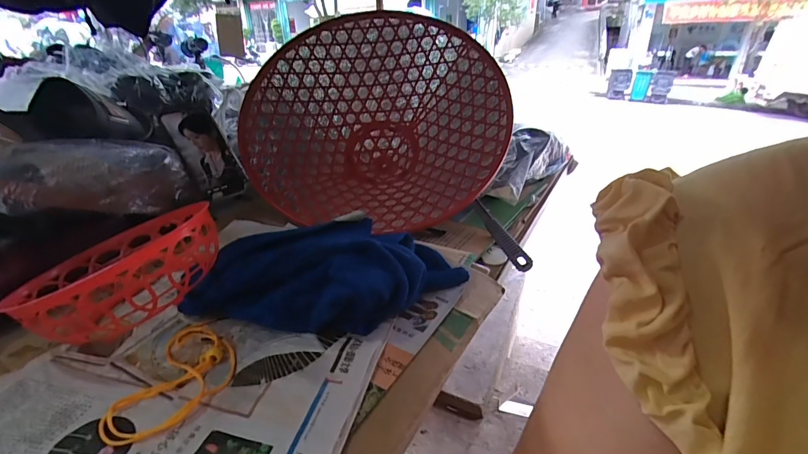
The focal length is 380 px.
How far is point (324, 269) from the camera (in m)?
0.37
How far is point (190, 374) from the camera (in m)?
0.31
